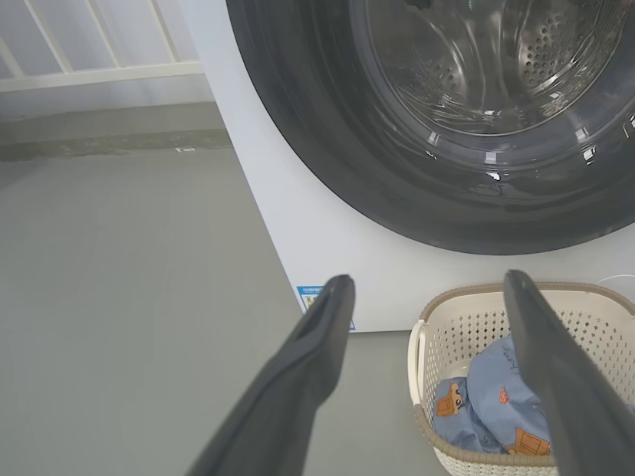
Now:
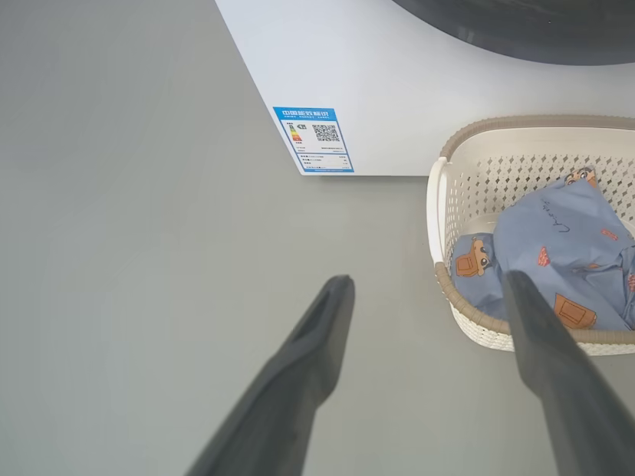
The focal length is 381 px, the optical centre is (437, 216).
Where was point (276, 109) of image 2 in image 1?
[298, 287]
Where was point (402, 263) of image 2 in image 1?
[393, 409]
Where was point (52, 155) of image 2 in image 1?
[105, 322]
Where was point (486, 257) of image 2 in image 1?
[460, 398]
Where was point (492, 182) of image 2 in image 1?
[465, 333]
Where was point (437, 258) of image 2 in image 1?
[416, 401]
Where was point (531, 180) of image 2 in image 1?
[496, 330]
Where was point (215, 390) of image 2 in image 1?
out of view
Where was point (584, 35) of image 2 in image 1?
[508, 233]
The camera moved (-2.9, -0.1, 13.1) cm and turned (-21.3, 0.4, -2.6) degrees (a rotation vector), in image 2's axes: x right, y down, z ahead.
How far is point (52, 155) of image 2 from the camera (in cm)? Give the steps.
Same point in image 1: (105, 322)
Lens distortion: too large to triangulate
Depth by eye ≈ 52.7 cm
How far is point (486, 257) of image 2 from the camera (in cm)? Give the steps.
Same point in image 1: (460, 398)
Lens distortion: small
Without the rotation = (460, 398) rotated by (21.3, -0.4, 2.6) degrees = (451, 245)
Disparity in x = 451 - 486 = -35 px
Pixels from centre = 451 - 437 = 14 px
Depth = (focal length × move right - pixels from centre × move ahead) / disparity = (381 × (-2.9) - 14 × 13.1) / (-35) = (-1104.9 - 183.4) / (-35) = -1288.3 / (-35) = 36.8 cm
